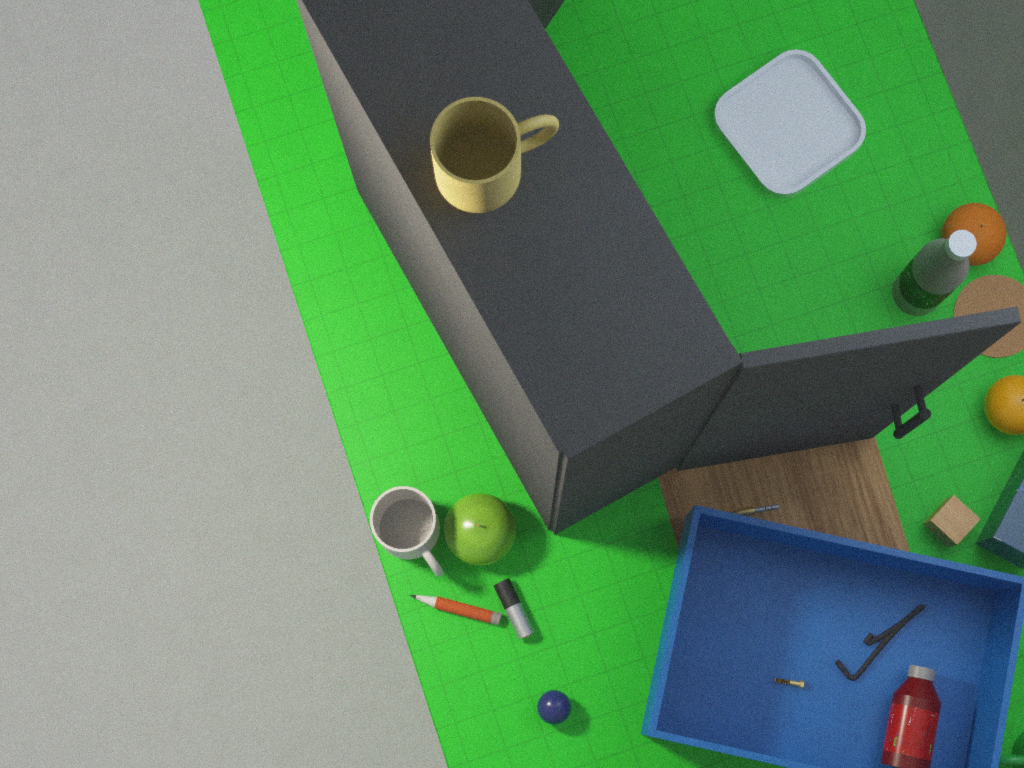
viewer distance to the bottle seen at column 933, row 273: 2.01 m
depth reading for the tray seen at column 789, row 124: 2.21 m
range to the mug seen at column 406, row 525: 2.12 m
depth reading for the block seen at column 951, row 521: 2.08 m
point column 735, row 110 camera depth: 2.21 m
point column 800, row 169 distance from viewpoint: 2.20 m
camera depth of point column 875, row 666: 2.09 m
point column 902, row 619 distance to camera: 2.09 m
